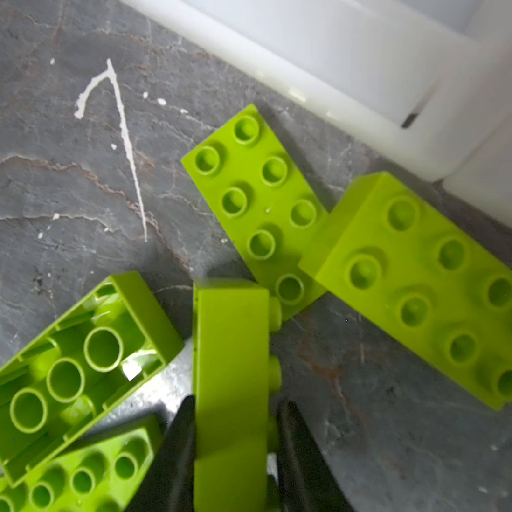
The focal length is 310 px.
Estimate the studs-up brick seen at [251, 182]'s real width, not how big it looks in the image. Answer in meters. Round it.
0.03m
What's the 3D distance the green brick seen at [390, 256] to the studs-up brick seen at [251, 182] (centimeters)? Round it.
5cm
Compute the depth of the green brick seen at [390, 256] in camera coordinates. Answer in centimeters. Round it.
8cm
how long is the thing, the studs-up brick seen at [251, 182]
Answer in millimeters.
61mm
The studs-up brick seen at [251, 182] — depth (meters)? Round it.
0.10m
